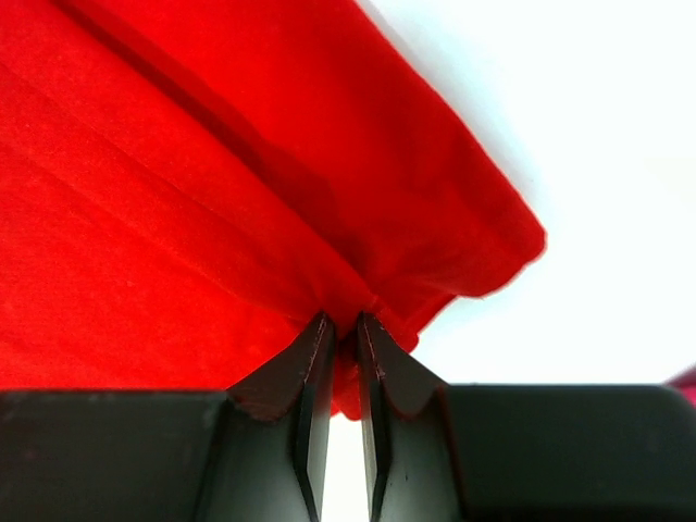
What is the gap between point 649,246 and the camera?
172 mm

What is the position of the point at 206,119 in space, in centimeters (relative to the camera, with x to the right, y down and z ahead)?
(-4.0, -4.1, 12.4)

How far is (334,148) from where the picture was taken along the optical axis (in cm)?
13.2

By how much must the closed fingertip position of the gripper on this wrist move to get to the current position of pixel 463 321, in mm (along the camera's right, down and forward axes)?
(52, 6, 36)

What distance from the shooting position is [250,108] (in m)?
0.124

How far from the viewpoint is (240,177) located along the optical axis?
130 mm

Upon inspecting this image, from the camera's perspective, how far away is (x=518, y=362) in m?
0.207

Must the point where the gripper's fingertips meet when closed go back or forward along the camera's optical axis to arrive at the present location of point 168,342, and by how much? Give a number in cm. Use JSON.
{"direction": "forward", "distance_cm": 2.6}

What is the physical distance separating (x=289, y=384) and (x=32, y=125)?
0.103 m

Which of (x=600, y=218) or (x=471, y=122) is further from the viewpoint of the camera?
(x=600, y=218)

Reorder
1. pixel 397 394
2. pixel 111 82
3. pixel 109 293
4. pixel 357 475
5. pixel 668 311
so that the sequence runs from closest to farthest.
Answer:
pixel 397 394, pixel 111 82, pixel 109 293, pixel 668 311, pixel 357 475

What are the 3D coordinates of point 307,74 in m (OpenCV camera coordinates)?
(-0.010, -0.052, 0.120)

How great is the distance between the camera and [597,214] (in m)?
0.159

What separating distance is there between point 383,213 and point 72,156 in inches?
3.75

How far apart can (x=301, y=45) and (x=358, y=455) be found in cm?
21.2

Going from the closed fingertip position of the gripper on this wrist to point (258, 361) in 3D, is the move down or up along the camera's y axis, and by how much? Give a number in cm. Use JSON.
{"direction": "down", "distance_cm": 2.3}

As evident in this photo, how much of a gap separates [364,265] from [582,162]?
8.3 centimetres

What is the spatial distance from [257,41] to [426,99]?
5.0 centimetres

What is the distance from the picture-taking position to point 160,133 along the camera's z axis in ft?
0.393

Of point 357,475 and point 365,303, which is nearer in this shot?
point 365,303

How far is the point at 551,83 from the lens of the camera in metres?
0.128

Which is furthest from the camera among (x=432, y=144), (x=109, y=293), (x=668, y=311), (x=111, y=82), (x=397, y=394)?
(x=668, y=311)

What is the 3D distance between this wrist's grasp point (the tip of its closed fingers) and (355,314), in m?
0.004

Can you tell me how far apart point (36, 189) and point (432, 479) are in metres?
0.145

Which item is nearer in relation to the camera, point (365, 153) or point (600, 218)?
point (365, 153)

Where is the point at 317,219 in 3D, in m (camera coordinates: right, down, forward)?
(-0.009, -0.013, 0.145)

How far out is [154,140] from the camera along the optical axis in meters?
0.121
